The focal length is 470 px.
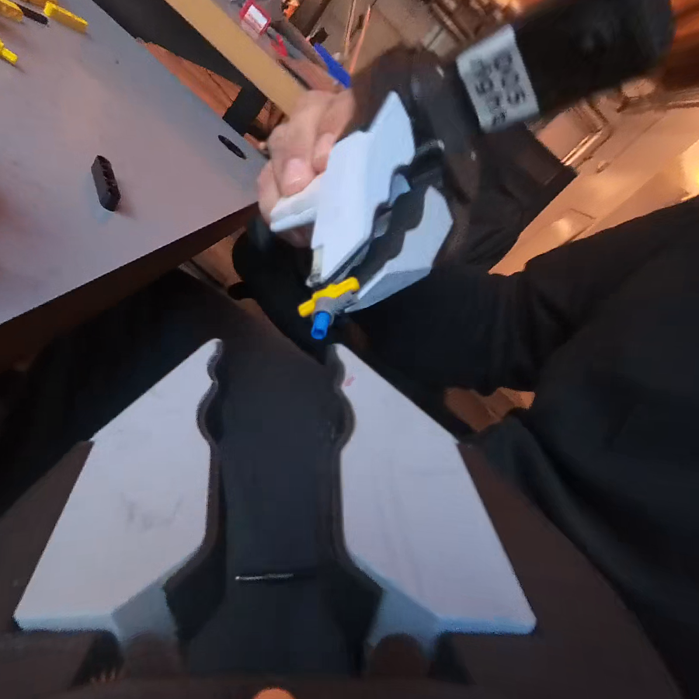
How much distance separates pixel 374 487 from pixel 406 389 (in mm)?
420

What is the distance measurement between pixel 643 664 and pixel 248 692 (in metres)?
0.049

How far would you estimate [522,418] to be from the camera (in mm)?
337

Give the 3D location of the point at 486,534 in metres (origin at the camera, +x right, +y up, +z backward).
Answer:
(0.021, -0.030, -0.076)

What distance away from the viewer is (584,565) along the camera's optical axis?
0.074 metres

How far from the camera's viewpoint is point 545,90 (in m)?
0.241

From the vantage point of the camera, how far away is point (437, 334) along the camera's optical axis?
1.511 ft

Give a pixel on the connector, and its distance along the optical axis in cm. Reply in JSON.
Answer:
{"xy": [327, 296], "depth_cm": 15.9}

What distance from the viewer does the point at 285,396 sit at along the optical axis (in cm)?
39.3

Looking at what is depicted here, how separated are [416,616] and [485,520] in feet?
0.072

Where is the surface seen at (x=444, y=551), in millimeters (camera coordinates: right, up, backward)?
(14, -32, -73)

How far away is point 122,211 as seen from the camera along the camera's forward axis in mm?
234

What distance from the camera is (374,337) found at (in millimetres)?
481

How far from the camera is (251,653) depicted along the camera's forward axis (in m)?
0.219

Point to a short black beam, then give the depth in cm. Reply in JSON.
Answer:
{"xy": [106, 182], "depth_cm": 22.5}

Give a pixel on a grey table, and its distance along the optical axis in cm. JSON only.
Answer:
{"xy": [22, 268], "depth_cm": 15.3}
